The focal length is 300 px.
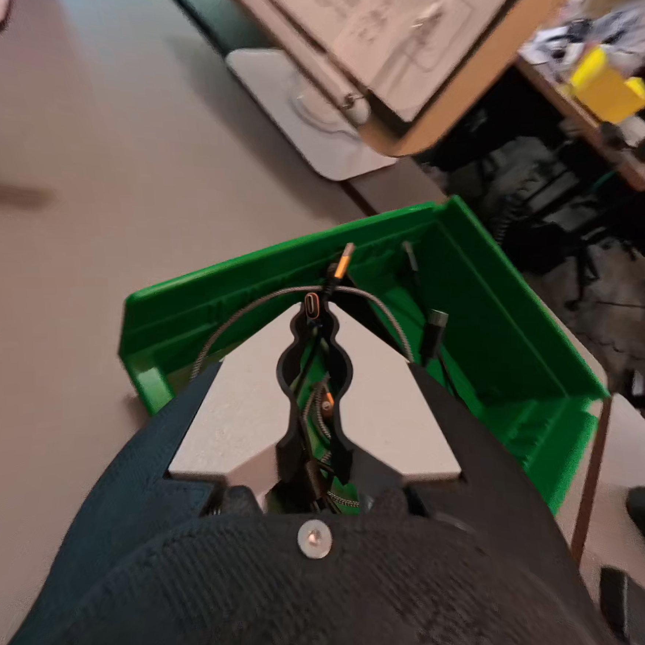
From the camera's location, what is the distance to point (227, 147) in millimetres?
331

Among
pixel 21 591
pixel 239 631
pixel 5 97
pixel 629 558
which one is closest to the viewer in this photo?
pixel 239 631

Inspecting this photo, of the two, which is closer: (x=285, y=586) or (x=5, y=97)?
(x=285, y=586)

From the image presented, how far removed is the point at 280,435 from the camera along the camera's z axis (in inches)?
2.75

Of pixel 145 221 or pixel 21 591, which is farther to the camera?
pixel 145 221

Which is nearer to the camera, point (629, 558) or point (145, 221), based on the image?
point (145, 221)

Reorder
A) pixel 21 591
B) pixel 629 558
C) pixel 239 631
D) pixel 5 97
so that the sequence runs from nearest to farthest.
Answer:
pixel 239 631 < pixel 21 591 < pixel 5 97 < pixel 629 558

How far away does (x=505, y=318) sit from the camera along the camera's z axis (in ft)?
0.928

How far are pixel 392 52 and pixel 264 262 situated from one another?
22.9 cm

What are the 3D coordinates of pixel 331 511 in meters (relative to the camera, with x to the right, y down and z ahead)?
(0.005, 0.122, 0.187)

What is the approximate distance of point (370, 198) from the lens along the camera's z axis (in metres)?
0.397

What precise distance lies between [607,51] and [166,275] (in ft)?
6.166

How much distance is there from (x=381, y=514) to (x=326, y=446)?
0.190 metres

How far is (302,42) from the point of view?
0.272 meters

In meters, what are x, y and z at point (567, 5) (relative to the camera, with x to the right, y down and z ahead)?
(0.852, -1.105, 1.105)

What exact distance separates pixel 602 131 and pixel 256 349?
154.6cm

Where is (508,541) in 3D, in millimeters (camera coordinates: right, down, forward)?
(33, 39, 53)

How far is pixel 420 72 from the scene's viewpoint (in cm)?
25.7

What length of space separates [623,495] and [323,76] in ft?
1.881

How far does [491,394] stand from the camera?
0.316m

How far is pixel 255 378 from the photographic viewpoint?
3.42 inches

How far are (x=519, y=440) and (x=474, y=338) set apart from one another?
10.4 centimetres

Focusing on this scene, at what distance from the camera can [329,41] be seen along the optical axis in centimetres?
26.8
